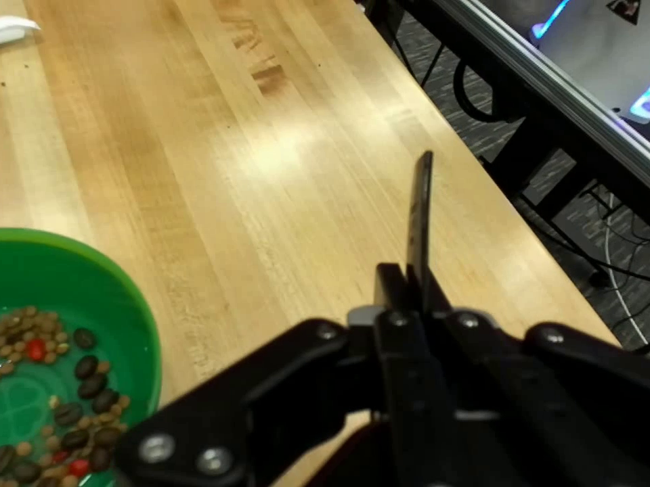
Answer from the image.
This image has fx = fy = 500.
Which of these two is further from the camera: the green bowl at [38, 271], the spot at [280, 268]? spot at [280, 268]
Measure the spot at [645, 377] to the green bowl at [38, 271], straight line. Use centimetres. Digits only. 21
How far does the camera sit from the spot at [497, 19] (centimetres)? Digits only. 62
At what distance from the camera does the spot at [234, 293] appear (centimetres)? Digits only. 26
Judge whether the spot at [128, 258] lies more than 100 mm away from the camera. Yes
